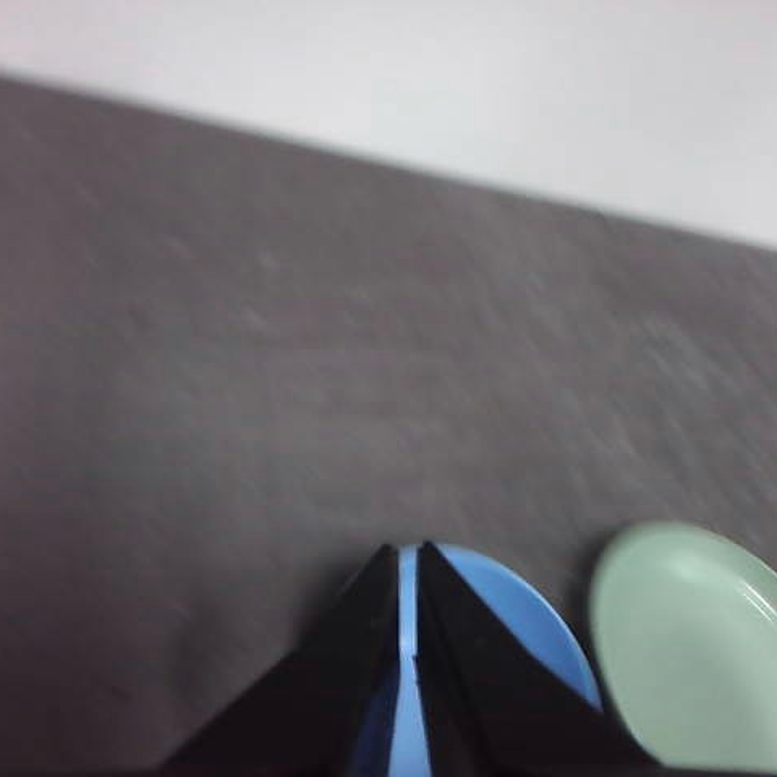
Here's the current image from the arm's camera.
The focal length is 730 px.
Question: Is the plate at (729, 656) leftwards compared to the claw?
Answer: no

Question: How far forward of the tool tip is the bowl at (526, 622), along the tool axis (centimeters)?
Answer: 21.2

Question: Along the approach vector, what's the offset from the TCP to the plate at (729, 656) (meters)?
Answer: 0.280

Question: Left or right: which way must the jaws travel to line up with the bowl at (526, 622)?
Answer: right

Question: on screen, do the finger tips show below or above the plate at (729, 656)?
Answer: above

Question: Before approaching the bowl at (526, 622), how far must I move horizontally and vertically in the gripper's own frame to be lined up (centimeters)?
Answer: 6.0 to the right, 17.8 down

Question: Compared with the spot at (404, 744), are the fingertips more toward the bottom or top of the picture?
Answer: top

